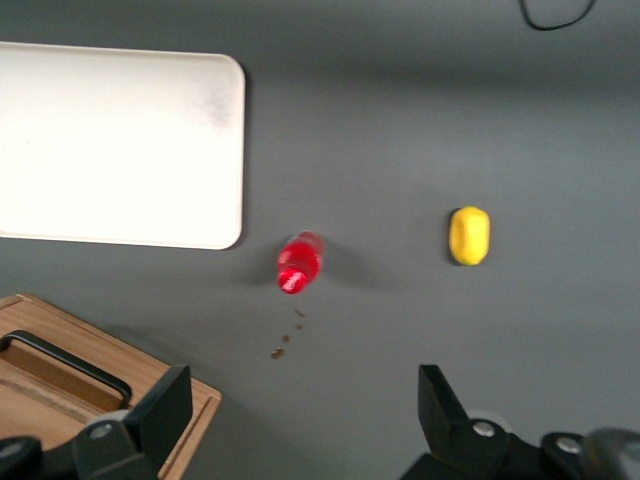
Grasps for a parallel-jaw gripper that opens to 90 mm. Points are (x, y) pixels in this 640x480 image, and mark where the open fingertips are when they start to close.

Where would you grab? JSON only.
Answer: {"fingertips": [[444, 237], [490, 232]]}

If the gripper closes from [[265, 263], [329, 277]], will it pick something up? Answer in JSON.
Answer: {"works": true}

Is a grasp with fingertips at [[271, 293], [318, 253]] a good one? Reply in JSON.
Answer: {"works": true}

